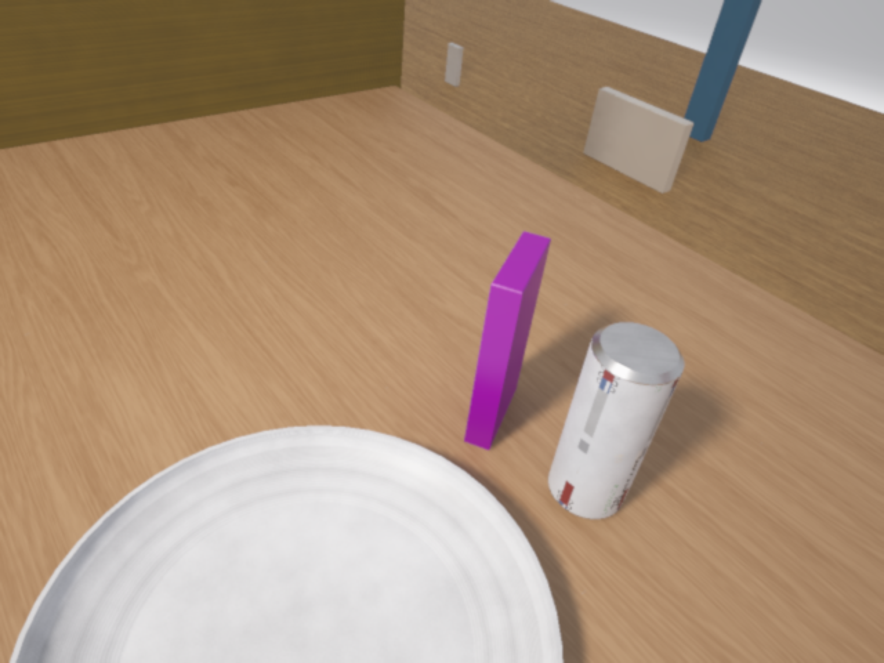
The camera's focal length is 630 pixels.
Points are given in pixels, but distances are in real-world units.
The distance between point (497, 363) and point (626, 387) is 9.3 centimeters.
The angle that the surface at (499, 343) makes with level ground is 90 degrees.
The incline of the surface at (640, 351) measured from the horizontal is 0 degrees.
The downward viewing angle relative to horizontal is 39 degrees.
